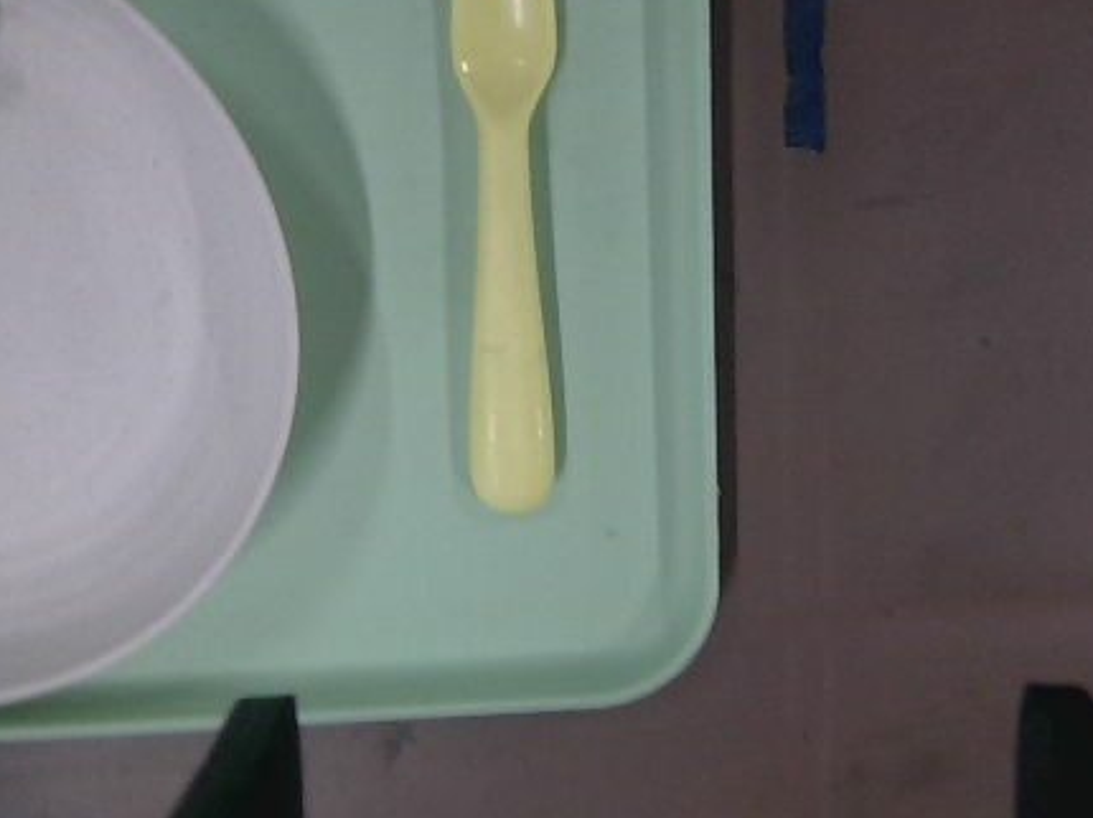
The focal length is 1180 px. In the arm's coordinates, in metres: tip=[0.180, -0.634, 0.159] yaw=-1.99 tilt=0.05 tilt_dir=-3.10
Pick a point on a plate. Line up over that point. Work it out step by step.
Plate: pixel (87, 379)
Spot straight below the gripper: (598, 421)
Gap right in the picture ≈ -0.132 m
Gap up in the picture ≈ 0.016 m
Picture right, in the arm's axes = (cos(yaw), sin(yaw)) = (cos(-1.99), sin(-1.99)) = (-0.407, -0.913)
Picture up, in the arm's axes = (-sin(yaw), cos(yaw)) = (0.913, -0.407)
Move = gap right × picture right + gap up × picture up = -0.132 × (-0.407, -0.913) + 0.016 × (0.913, -0.407) = (0.068, 0.114) m
Goal = tip + move = (0.180, -0.634) + (0.068, 0.114) = (0.248, -0.520) m
Length of the move = √(0.068² + 0.114²) = 0.133 m
Lined up before the move (within 0.02 m)? 0.133 ≥ 0.02, so no
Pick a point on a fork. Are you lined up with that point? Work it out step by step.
Fork: pixel (504, 31)
Spot straight below the gripper: (598, 421)
Gap right in the picture ≈ -0.021 m
Gap up in the picture ≈ 0.101 m
Picture right, in the arm's axes = (cos(yaw), sin(yaw)) = (cos(-1.99), sin(-1.99)) = (-0.407, -0.913)
Picture up, in the arm's axes = (-sin(yaw), cos(yaw)) = (0.913, -0.407)
Move = gap right × picture right + gap up × picture up = -0.021 × (-0.407, -0.913) + 0.101 × (0.913, -0.407) = (0.101, -0.022) m
Goal = tip + move = (0.180, -0.634) + (0.101, -0.022) = (0.281, -0.656) m
Length of the move = √(0.101² + (-0.022)²) = 0.103 m
Lined up (within 0.02 m)? 0.103 ≥ 0.02, so no
